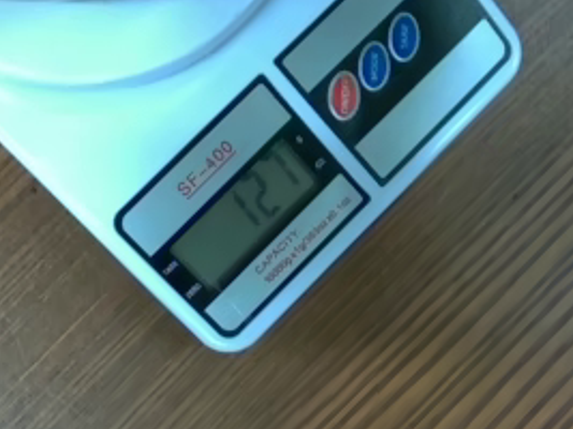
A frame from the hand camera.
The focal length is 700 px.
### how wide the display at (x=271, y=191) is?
approx. 0.8 inches

